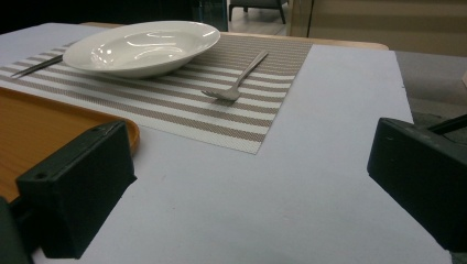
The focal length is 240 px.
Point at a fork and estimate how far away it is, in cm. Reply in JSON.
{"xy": [237, 83], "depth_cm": 29.3}
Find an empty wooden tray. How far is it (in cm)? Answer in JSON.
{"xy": [33, 132], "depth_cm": 23.0}
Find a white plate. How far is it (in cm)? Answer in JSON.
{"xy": [140, 45], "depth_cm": 39.8}
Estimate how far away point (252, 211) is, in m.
0.154
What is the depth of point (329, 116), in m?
0.233
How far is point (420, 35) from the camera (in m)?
1.228
